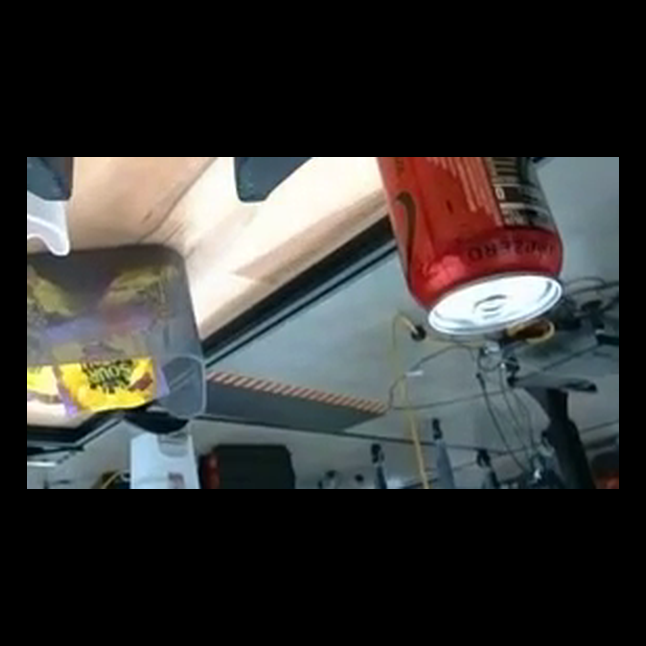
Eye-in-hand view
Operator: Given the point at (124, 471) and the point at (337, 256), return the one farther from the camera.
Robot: the point at (124, 471)
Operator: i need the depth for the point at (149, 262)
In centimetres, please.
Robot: 43 cm
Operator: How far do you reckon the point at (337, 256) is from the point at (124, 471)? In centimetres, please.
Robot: 424 cm
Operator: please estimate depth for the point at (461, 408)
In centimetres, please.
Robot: 425 cm
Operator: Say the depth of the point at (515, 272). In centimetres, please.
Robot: 28 cm
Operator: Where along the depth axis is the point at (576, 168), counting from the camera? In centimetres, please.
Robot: 207 cm
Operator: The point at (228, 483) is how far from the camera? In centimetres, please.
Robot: 409 cm
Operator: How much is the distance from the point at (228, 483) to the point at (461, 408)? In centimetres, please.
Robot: 146 cm
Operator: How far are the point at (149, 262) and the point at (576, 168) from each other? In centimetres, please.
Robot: 189 cm
